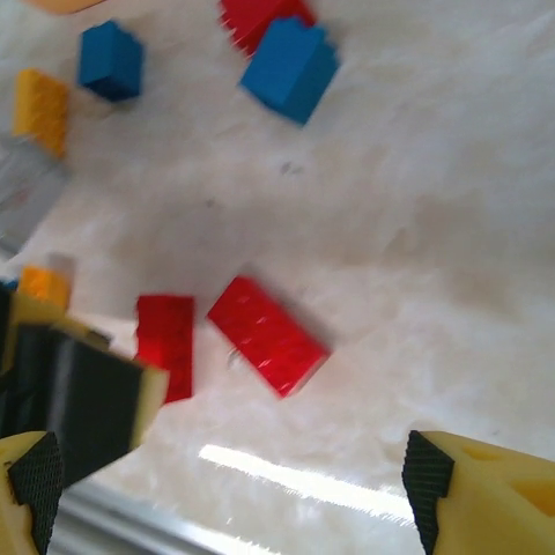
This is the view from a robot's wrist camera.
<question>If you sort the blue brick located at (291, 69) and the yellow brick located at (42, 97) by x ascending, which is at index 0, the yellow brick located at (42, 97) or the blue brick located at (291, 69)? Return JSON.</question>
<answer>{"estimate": "the yellow brick"}</answer>
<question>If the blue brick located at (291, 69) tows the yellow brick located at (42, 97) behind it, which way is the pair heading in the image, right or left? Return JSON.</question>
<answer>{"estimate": "right"}</answer>
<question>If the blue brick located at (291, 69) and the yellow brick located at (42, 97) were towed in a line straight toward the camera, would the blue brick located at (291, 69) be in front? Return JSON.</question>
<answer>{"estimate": "yes"}</answer>
